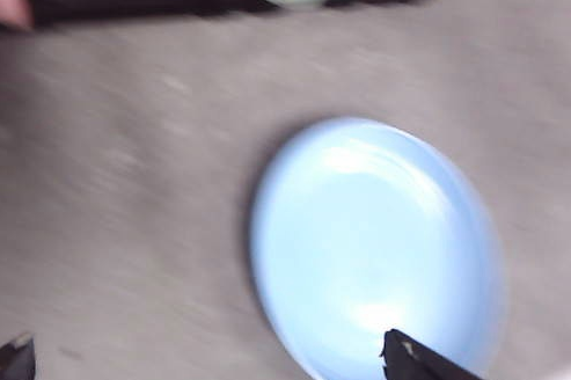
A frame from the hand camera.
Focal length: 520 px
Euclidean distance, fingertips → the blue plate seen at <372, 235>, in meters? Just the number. 0.294
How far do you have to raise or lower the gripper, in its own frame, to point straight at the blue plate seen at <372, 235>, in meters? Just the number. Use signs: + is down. 0.075
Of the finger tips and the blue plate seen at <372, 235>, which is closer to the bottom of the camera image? the finger tips
